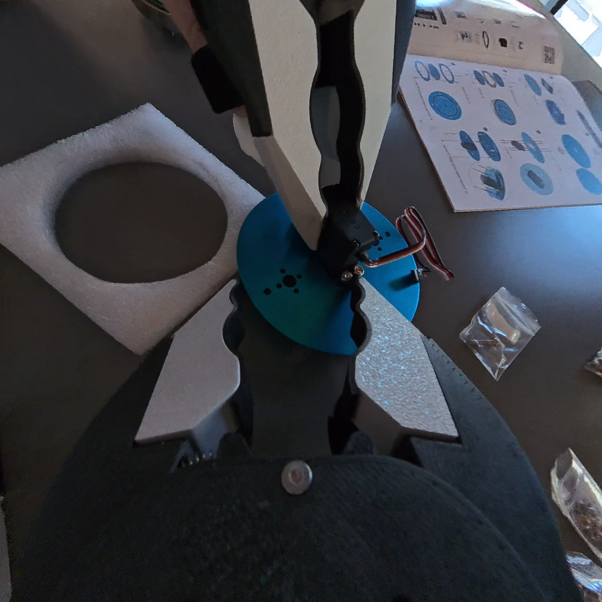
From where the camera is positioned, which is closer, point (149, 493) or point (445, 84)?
point (149, 493)

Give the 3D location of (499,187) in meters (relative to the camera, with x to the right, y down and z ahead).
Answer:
(0.189, -0.108, 0.241)

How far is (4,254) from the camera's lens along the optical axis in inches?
5.21

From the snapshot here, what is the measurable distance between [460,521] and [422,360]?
0.142 ft

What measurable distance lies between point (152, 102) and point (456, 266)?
26.0cm

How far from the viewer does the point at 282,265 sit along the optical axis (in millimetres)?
147

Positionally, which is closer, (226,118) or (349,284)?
(349,284)

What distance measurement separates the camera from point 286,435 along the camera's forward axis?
0.437 ft

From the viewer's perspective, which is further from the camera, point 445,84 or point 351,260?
point 445,84

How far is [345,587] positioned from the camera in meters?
0.038

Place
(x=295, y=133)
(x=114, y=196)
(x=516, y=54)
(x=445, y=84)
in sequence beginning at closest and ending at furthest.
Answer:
1. (x=295, y=133)
2. (x=114, y=196)
3. (x=445, y=84)
4. (x=516, y=54)

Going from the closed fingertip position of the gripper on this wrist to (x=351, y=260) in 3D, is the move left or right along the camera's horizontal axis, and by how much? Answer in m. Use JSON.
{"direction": "right", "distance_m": 0.030}

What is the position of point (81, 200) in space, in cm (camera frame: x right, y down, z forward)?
(-13.1, -6.0, 15.1)

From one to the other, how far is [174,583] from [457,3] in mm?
541

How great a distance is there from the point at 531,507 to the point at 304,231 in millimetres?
125

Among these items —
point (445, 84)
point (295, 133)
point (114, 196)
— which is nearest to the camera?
point (295, 133)

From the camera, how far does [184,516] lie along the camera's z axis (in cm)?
4.5

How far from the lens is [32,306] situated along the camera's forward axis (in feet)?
0.419

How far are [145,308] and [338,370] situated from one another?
0.111 meters

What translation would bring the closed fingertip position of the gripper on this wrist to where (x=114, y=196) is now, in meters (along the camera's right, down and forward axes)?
(-0.113, -0.051, 0.003)

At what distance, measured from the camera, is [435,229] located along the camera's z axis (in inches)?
8.11

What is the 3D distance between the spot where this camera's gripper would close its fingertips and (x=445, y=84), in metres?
0.302

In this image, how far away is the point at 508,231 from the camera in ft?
0.734

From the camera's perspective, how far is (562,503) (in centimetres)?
15.1

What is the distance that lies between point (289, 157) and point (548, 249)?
0.259 m

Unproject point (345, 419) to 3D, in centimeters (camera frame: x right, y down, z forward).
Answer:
(2.5, 6.6, 14.1)

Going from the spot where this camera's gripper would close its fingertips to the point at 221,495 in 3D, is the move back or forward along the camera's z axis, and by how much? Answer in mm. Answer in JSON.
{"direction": "back", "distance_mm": 106}
